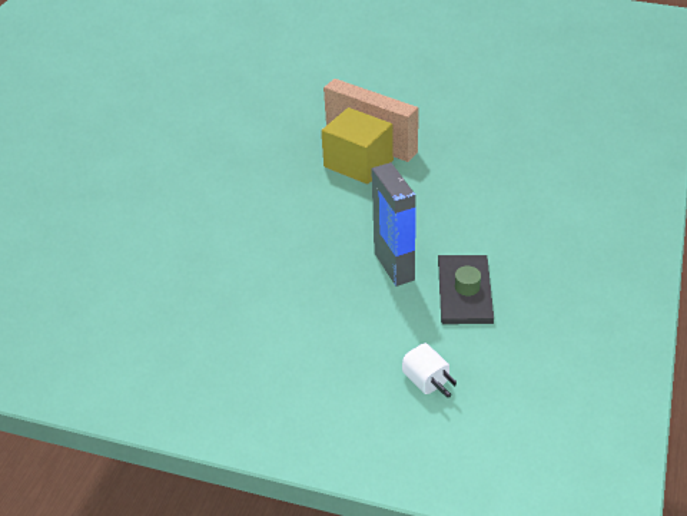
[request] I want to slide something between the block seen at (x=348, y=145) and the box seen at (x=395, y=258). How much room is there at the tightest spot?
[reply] about 102 mm
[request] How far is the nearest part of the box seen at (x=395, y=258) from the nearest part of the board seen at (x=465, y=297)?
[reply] about 23 mm
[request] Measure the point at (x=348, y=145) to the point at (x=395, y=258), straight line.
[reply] about 172 mm
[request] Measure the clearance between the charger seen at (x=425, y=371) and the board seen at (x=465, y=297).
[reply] about 45 mm
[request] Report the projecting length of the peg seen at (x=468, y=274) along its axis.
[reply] about 15 mm
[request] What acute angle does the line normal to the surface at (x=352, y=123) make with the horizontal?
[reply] about 90°
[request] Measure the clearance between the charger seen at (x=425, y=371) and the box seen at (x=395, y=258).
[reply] about 94 mm
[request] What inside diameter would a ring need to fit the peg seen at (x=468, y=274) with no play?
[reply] about 24 mm
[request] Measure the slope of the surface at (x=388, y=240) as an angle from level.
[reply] about 90°
